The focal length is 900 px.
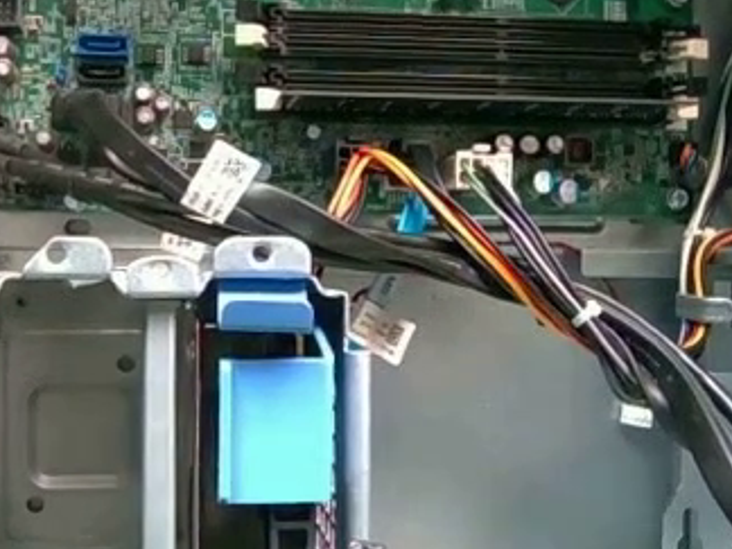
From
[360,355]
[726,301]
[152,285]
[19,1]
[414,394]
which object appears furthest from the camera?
[414,394]

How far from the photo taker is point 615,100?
293 millimetres

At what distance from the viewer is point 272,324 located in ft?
0.515

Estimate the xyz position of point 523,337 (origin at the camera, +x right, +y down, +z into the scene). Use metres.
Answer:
(0.057, 0.023, 0.338)

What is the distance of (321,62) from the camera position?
0.962ft

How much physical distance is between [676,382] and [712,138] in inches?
4.57

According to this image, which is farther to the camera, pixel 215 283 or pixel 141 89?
pixel 141 89

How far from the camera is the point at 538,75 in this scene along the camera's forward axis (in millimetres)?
309

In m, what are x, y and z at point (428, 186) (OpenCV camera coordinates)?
(0.018, -0.026, 0.265)

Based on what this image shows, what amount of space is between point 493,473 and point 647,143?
13.1 cm

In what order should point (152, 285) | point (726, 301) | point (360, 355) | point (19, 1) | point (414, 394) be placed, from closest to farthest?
point (152, 285)
point (360, 355)
point (19, 1)
point (726, 301)
point (414, 394)

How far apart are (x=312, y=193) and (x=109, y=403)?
0.100 m

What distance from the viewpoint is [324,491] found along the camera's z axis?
6.40 inches

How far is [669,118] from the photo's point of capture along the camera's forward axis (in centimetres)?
31.2

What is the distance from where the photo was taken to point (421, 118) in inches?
11.85

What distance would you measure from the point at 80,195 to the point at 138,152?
0.071 ft

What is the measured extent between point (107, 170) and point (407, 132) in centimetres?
10.7

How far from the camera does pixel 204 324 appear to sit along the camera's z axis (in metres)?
0.162

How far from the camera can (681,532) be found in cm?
28.7

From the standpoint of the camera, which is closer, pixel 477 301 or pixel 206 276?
pixel 206 276

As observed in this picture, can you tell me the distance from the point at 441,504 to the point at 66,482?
13.5 centimetres

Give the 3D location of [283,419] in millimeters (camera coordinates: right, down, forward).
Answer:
(-15, 26, 160)

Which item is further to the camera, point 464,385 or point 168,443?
point 464,385
